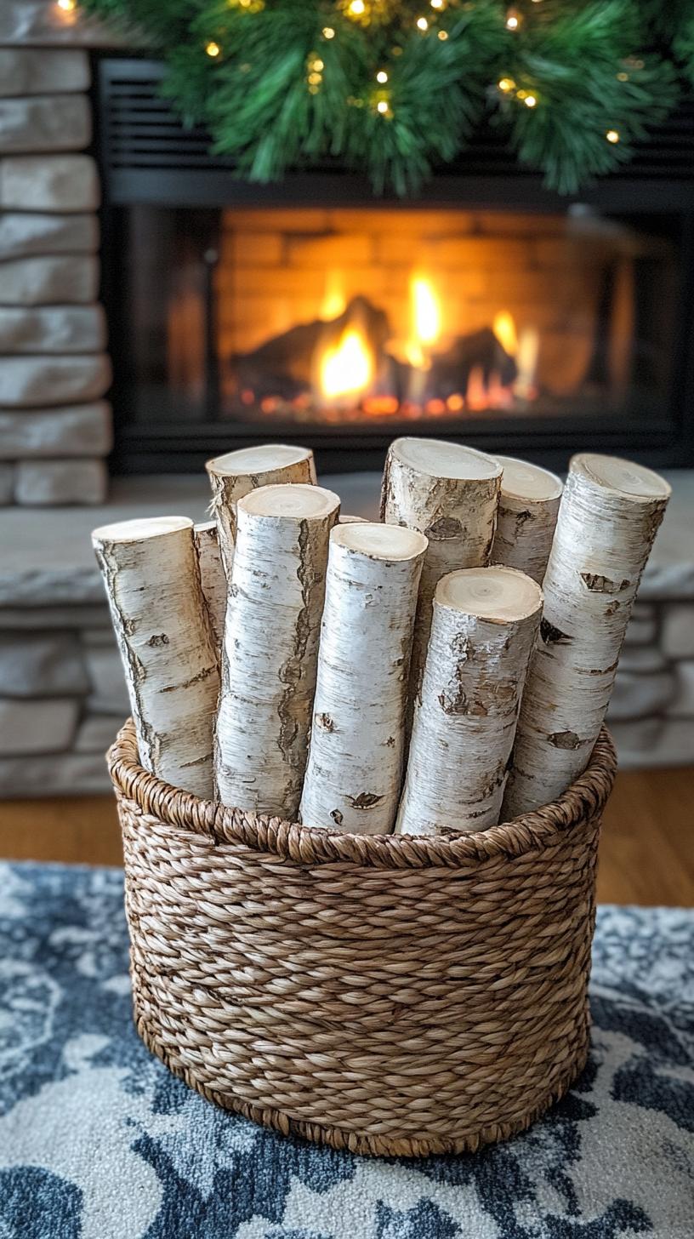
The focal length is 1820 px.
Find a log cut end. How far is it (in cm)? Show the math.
Location: (260, 461)
Endpoints: (205, 466), (312, 455)
Size in the image = √((312 − 205)² + (466 − 455)²) = 108 px
Physical size ≈ 9.9 cm
Distance from the camera = focal length × physical size ÷ size in the image = 1820 × 9.9 ÷ 108 = 166.8 cm
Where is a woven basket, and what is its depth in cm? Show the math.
Location: (365, 964)
Endpoints: (130, 931), (584, 994)
Size in the image = √((584 − 130)² + (994 − 931)²) = 458 px
Physical size ≈ 39.2 cm
Distance from the camera = focal length × physical size ÷ size in the image = 1820 × 39.2 ÷ 458 = 155.8 cm
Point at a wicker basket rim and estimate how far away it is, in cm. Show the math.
Location: (360, 845)
Endpoints: (114, 785), (594, 815)
Size in the image = √((594 − 114)² + (815 − 785)²) = 481 px
Physical size ≈ 40.0 cm
Distance from the camera = focal length × physical size ÷ size in the image = 1820 × 40.0 ÷ 481 = 151.4 cm
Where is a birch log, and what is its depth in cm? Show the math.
Location: (583, 622)
Endpoints: (533, 808), (625, 461)
Size in the image = √((625 − 533)² + (808 − 461)²) = 359 px
Physical size ≈ 31.0 cm
Distance from the camera = focal length × physical size ÷ size in the image = 1820 × 31.0 ÷ 359 = 157.2 cm
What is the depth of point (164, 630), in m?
1.607
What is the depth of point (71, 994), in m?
1.935
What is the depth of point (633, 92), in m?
2.371
